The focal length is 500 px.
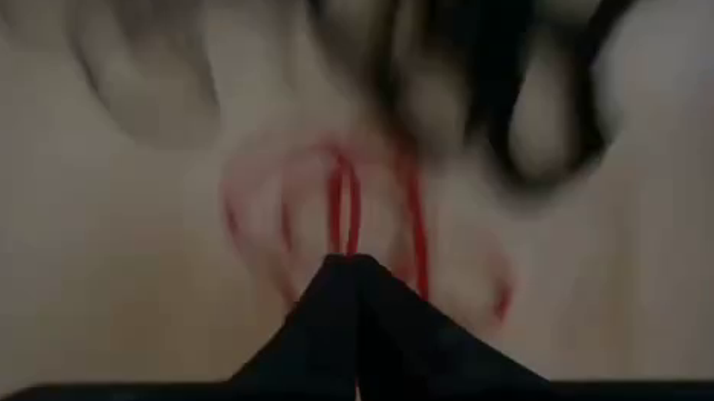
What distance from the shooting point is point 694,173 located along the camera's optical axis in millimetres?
220

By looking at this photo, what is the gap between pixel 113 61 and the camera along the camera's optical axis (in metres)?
0.14

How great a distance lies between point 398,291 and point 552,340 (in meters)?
0.12

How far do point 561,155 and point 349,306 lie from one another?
0.14m

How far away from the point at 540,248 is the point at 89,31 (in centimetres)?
16.5

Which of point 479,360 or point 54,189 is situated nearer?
point 479,360

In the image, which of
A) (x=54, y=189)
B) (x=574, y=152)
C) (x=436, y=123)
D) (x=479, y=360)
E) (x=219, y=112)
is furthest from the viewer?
(x=574, y=152)

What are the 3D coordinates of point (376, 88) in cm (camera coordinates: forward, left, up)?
(16.7, -0.6, 3.8)

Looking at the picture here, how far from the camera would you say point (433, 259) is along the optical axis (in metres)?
0.17

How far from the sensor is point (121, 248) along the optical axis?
13.1cm

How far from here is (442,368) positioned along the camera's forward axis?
0.204 ft

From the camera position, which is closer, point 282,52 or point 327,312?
point 327,312

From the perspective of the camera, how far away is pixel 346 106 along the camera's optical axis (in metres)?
0.16

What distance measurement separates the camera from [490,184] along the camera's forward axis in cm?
18.0

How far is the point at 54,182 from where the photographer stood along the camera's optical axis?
127 mm

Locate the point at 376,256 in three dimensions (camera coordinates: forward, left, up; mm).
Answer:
(159, -6, -18)

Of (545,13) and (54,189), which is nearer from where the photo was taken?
(54,189)

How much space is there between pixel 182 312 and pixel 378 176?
0.07 meters

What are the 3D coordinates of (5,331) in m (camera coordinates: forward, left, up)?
(0.117, 0.089, -0.033)

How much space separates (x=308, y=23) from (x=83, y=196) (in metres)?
0.09

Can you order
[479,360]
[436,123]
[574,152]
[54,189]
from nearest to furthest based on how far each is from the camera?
[479,360]
[54,189]
[436,123]
[574,152]

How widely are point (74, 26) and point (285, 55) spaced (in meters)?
0.06

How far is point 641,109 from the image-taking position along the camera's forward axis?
0.705 ft
